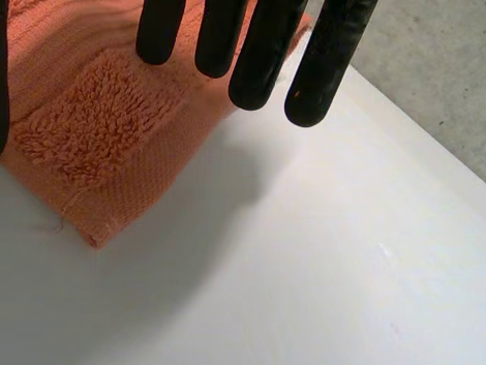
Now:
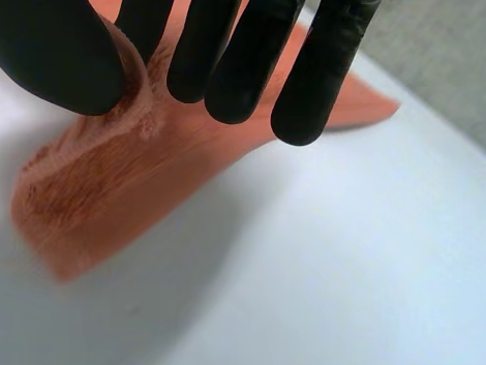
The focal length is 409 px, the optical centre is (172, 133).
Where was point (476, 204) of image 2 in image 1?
[448, 208]
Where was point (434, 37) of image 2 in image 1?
[399, 26]
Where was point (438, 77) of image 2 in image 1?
[403, 70]
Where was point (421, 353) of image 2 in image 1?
out of view
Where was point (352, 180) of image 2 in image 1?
[315, 180]
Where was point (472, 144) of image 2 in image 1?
[437, 143]
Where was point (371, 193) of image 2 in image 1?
[338, 197]
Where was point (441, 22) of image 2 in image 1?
[405, 9]
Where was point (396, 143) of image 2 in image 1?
[362, 139]
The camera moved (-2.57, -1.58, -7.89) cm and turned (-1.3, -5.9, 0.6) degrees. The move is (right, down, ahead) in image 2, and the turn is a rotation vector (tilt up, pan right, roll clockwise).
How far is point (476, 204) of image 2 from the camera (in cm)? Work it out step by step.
Same point in image 1: (448, 208)
Lens distortion: small
Corrected for the turn = (448, 208) rotated by (1.3, 5.9, -0.6) degrees = (514, 201)
Shift in x = 514 − 476 = 38 px
Pixels from centre = 514 − 172 = 342 px
Depth = (focal length × move right − pixels from centre × move ahead) / shift = (409 × (-2.57) − 342 × (-7.89)) / 38 = (-1051.13 − (-2698.38)) / 38 = 1647.25 / 38 = 43.3 cm
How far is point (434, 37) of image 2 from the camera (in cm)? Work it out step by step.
Same point in image 1: (399, 26)
Lens distortion: small
Corrected for the turn = (399, 26) rotated by (1.3, 5.9, -0.6) degrees = (458, 6)
Shift in y = 6 − 37 = -31 px
Pixels from centre = 6 − 133 = -127 px
Depth = (focal length × move down − pixels from centre × move ahead) / shift = (409 × (-1.58) − (-127) × (-7.89)) / (-31) = (-646.22 − 1002.03) / (-31) = -1648.25 / (-31) = 53.2 cm
